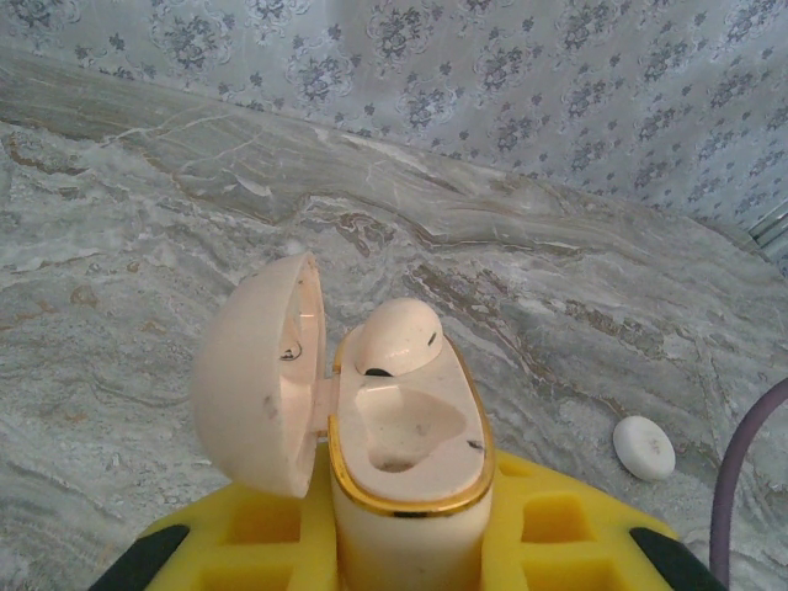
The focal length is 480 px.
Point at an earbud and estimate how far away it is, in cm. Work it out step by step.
Pixel: (400, 337)
Edges: (358, 337), (442, 337)
Size in the image = 442 - 358 = 84 px
True size ≈ 1.4 cm
Distance from the camera = focal length * true size / size in the image = 480 * 1.4 / 84 = 8.0 cm
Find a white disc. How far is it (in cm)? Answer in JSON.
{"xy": [642, 443], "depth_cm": 36.2}
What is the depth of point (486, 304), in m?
0.412
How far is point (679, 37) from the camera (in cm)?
48.8
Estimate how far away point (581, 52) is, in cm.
48.1
